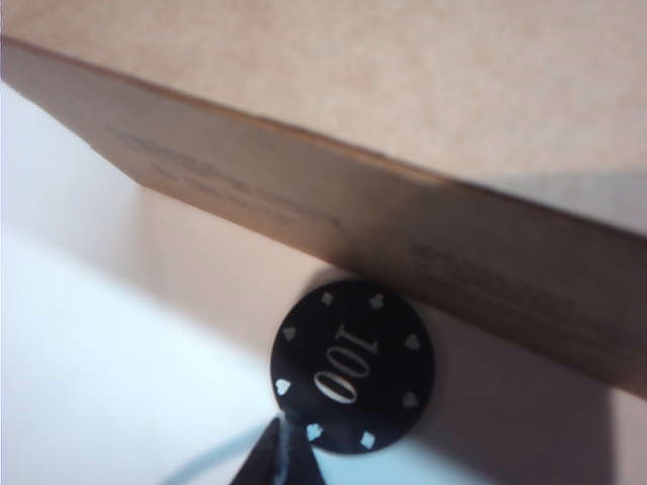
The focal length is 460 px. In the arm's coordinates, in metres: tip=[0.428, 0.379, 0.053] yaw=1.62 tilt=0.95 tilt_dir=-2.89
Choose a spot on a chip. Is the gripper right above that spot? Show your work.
Chip: pixel (353, 366)
Spot straight below the gripper: (296, 420)
Gap right in the image ≈ 0.013 m
Gap up in the image ≈ 0.011 m
Image right, in the arm's axes = (cos(yaw), sin(yaw)) = (cos(1.62), sin(1.62)) = (-0.049, 0.999)
Image up, in the arm's axes = (-sin(yaw), cos(yaw)) = (-0.999, -0.049)
Move = gap right × image right + gap up × image up = 0.013 × (-0.049, 0.999) + 0.011 × (-0.999, -0.049) = (-0.012, 0.012) m
Goal = tip + move = (0.428, 0.379) + (-0.012, 0.012) = (0.416, 0.391) m
Distance to move = √((-0.012)² + 0.012²) = 0.017 m
Lined up (within 0.02 m)? 0.017 < 0.02, so yes
